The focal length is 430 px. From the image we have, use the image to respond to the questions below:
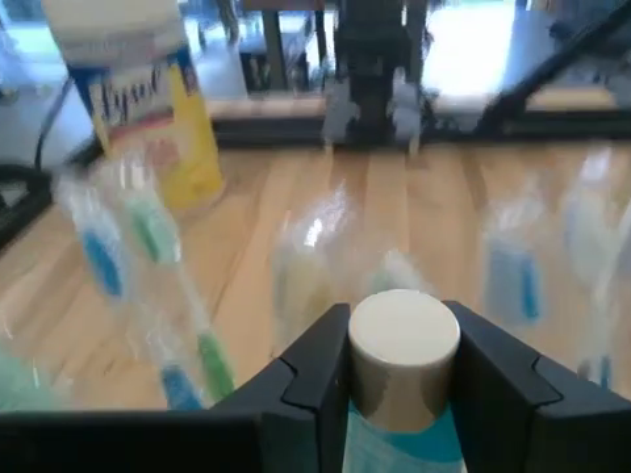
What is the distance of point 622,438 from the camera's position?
0.127ft

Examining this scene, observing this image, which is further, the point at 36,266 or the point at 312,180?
the point at 312,180

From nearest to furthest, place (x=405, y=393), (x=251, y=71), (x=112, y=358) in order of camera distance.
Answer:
(x=405, y=393), (x=112, y=358), (x=251, y=71)

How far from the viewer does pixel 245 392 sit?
0.209 ft

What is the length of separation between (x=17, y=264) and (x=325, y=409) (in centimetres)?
47.1

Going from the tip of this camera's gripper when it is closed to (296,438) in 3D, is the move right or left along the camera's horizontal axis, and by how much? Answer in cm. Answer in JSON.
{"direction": "left", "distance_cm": 2.3}

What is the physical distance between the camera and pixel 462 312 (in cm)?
9.5

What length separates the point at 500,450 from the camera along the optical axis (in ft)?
0.215

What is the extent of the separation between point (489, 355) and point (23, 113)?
157.40 inches

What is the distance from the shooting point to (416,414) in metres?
0.084

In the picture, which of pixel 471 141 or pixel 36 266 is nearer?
pixel 36 266

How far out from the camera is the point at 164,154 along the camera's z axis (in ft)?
1.404

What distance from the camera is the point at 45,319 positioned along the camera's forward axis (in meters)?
0.372

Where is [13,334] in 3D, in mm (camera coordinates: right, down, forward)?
(-239, 78, 363)

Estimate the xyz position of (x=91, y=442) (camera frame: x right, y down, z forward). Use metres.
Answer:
(-0.018, 0.017, 0.037)

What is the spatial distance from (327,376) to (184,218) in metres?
0.428

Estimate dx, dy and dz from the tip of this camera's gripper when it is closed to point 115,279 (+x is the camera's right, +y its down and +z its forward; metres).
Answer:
(-0.087, -0.006, 0.039)

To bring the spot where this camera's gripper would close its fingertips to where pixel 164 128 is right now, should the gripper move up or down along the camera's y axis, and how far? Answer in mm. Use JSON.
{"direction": "up", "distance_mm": 122}

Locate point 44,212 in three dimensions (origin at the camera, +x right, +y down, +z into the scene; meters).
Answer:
(-0.303, -0.027, 0.508)

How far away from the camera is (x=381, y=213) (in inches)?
17.21

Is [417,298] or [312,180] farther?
[312,180]

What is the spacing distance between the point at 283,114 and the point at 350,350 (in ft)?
1.905

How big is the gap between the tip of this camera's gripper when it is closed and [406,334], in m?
0.024

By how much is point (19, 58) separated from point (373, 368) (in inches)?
206.37

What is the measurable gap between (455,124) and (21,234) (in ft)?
1.673

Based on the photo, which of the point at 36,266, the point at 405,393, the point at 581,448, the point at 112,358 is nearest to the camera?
the point at 581,448

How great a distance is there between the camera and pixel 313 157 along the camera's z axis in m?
0.550
